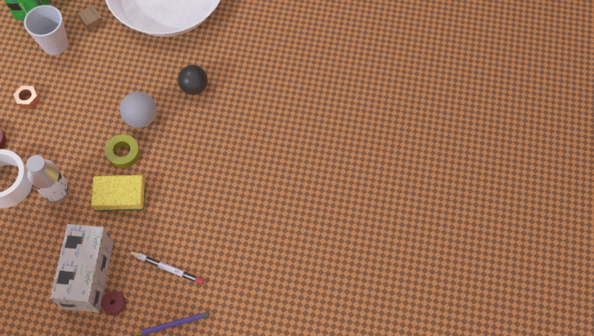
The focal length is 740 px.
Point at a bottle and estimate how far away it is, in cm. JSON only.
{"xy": [47, 180], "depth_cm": 124.9}
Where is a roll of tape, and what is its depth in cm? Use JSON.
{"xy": [118, 143], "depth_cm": 136.3}
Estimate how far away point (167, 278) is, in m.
1.274
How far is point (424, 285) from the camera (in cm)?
127.1
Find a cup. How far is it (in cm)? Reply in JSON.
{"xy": [45, 24], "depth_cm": 144.5}
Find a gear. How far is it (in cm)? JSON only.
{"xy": [111, 299], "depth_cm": 124.4}
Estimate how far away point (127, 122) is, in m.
1.357
